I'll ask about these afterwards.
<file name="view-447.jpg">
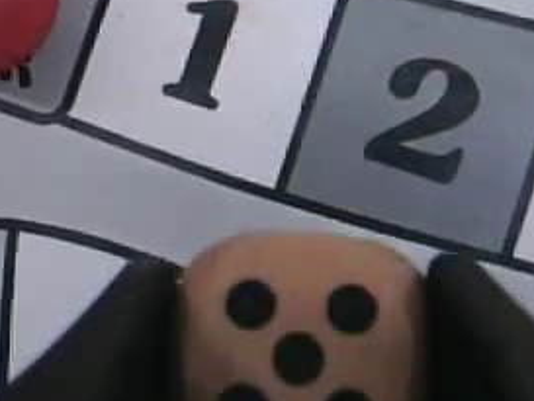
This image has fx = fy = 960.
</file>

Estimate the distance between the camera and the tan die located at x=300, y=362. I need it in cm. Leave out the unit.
11.0
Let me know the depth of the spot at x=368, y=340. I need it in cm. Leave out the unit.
11.0
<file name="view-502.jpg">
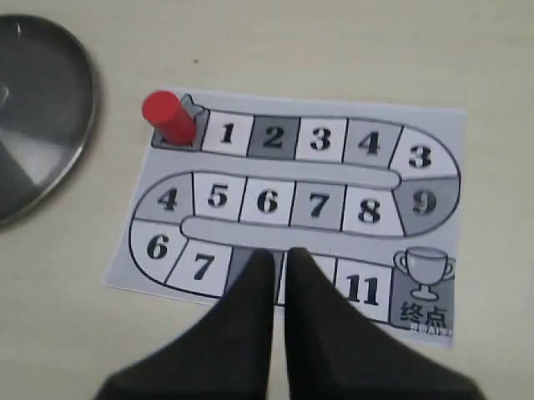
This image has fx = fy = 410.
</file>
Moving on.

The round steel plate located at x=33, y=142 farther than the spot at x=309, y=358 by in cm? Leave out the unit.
36.3
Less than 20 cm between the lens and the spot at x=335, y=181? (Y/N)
N
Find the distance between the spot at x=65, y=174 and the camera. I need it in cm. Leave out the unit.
40.7
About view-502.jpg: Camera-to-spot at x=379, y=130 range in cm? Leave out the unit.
38.8
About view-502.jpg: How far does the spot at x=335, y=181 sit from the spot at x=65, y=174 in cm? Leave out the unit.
26.1
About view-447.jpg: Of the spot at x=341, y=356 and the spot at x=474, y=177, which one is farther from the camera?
spot at x=474, y=177
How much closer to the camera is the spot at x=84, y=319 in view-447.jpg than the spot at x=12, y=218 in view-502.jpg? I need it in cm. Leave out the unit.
29.9
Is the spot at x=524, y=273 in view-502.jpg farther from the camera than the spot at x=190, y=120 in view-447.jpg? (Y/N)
Y
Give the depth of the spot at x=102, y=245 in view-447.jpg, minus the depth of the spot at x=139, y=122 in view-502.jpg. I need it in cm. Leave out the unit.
-22.9
